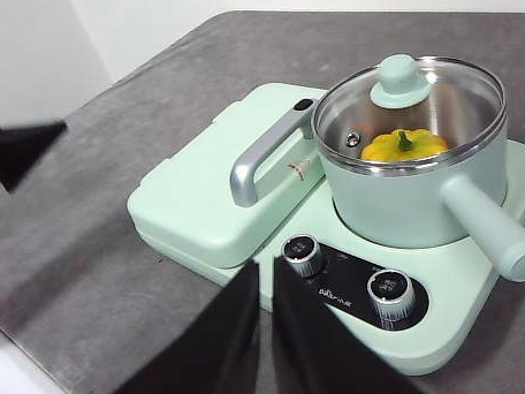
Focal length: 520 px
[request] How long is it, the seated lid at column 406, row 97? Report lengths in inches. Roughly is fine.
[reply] 6in.
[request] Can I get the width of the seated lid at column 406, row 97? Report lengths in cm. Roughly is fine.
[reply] 9cm.
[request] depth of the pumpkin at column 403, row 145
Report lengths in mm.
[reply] 441mm.
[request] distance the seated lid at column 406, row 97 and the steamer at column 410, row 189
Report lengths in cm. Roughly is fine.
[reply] 7cm.
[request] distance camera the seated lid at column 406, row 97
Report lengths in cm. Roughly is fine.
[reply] 41cm.
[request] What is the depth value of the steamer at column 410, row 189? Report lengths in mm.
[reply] 389mm.
